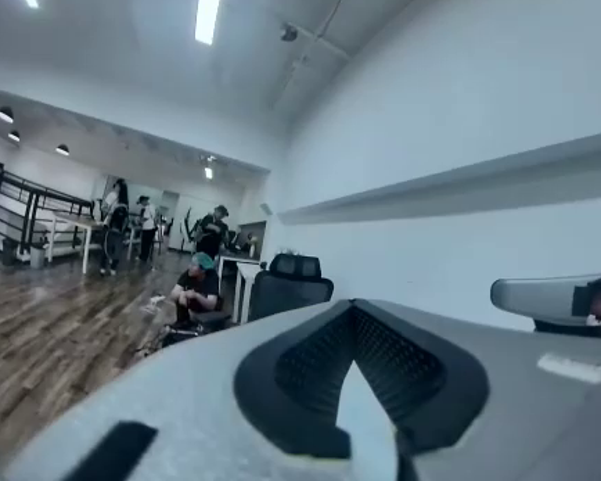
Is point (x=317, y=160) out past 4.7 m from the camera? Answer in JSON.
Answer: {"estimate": false}
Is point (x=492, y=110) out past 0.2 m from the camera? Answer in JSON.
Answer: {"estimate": true}
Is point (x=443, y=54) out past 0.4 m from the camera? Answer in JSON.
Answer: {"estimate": true}
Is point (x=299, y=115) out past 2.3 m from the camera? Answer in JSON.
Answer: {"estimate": true}
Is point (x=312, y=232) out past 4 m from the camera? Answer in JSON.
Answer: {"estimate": false}
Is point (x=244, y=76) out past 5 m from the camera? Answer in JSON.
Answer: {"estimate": false}
